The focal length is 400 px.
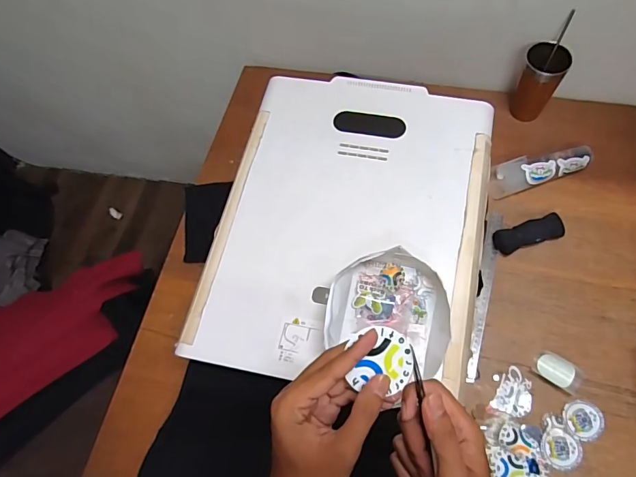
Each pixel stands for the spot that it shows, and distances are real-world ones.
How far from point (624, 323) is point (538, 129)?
0.422 meters

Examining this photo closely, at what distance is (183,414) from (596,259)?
2.511 feet

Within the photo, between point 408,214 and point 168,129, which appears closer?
point 408,214

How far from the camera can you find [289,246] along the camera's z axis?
630mm

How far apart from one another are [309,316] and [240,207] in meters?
0.213

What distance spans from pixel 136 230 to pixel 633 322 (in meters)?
1.790

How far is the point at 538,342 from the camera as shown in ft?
2.168

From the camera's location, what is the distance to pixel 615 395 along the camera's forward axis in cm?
61.4

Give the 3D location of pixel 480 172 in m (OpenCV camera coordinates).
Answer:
(0.259, -0.105, 0.621)

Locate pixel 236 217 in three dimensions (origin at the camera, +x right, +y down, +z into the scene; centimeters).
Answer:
(-12.6, -3.4, 66.0)

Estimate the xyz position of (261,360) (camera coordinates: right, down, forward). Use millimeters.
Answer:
(-75, 167, 566)

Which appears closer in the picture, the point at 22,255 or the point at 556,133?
the point at 556,133

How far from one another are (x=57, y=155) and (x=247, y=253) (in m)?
1.797

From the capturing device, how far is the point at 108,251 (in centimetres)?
179.1

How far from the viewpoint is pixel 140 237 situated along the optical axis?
184.0 cm

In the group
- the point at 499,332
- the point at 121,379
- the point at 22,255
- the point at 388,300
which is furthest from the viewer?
the point at 22,255

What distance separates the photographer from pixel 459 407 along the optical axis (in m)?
0.331

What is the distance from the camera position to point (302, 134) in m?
0.694

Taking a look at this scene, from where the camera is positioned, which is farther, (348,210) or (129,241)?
(129,241)

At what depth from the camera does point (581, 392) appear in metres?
0.625

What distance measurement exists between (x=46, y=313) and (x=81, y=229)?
90.4 cm

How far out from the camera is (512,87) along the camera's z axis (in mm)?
835

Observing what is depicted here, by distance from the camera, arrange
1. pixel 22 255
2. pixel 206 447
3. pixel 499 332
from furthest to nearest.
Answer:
pixel 22 255 → pixel 499 332 → pixel 206 447
